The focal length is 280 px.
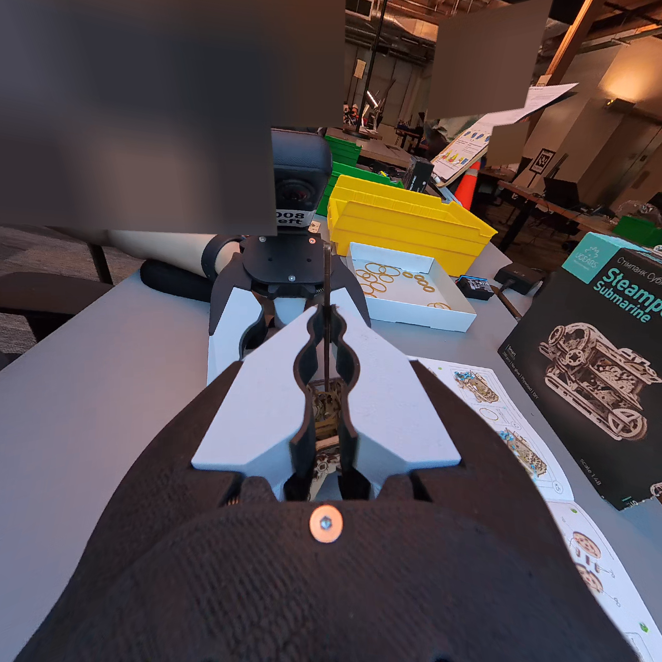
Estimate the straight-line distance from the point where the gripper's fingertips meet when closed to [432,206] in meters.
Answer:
0.627

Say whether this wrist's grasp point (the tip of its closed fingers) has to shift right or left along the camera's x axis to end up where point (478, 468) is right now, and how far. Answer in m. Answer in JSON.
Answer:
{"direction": "right", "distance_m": 0.035}

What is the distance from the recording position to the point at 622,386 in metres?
0.239

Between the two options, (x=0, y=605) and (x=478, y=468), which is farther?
(x=0, y=605)

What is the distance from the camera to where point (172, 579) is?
0.044 metres

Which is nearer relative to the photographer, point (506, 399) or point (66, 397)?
point (66, 397)

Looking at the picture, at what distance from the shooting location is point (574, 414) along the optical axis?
276mm

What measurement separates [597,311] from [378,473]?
31.8 cm

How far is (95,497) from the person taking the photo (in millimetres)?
171

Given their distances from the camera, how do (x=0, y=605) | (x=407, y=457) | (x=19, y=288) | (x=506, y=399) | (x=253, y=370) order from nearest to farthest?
(x=407, y=457)
(x=253, y=370)
(x=0, y=605)
(x=506, y=399)
(x=19, y=288)

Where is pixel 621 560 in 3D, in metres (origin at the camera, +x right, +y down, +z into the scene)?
(0.217, 0.172, 0.208)

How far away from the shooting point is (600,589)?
186 millimetres

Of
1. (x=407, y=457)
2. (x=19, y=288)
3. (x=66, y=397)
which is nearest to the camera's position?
(x=407, y=457)

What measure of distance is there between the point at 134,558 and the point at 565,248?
3.161m

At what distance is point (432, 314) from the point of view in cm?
38.4

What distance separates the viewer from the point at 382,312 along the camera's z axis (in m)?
0.380

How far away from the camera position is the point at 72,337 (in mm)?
258

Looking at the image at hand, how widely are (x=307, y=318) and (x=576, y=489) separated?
0.299 m

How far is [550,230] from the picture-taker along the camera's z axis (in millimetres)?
4845

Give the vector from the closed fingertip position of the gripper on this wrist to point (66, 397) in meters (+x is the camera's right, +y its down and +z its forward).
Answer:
(-0.203, 0.064, 0.061)

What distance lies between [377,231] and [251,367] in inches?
18.03

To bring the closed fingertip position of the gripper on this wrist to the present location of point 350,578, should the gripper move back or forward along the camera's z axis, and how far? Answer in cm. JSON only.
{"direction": "back", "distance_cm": 10.9}

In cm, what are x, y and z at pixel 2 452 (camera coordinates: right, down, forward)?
(-21.1, 7.8, 17.9)

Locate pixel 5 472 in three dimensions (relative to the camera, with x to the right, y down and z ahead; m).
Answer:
(-0.201, 0.087, 0.171)

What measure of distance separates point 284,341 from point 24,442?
0.216 metres

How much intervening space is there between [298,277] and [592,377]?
29.0 centimetres

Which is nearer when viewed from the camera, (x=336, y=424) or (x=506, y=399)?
(x=336, y=424)
